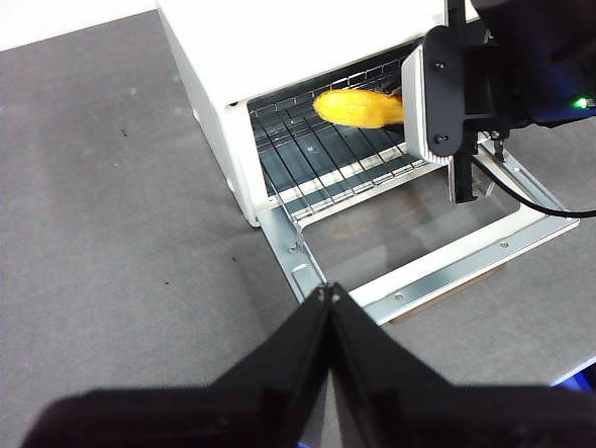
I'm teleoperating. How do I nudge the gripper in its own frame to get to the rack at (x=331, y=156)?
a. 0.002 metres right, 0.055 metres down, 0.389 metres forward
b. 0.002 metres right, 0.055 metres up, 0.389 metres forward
a
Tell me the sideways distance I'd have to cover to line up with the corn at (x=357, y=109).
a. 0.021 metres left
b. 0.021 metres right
b
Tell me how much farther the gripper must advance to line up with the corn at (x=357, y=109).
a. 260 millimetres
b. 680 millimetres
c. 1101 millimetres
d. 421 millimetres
a
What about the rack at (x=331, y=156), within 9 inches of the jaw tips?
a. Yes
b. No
b
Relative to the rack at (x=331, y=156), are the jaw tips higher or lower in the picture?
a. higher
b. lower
b
